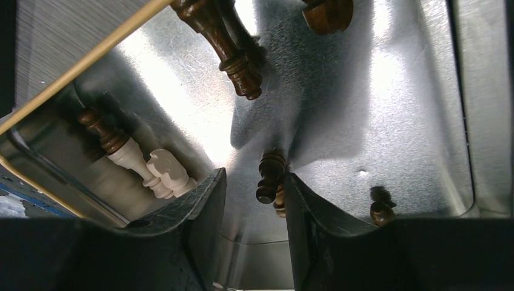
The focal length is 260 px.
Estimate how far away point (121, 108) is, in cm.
15.7
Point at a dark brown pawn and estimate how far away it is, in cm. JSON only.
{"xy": [113, 136], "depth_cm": 15.1}
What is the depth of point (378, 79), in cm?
11.6
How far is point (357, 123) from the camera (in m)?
0.13
